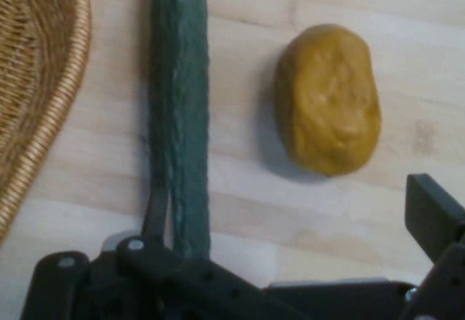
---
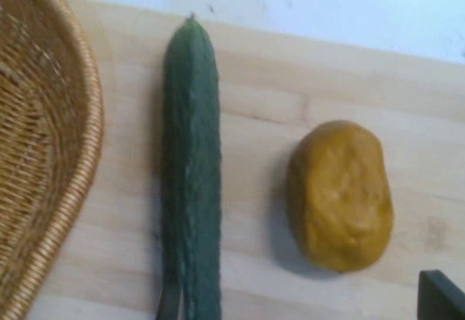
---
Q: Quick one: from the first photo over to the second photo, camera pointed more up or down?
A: Up.
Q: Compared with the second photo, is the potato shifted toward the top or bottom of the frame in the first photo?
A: Top.
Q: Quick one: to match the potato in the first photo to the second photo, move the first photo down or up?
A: Down.
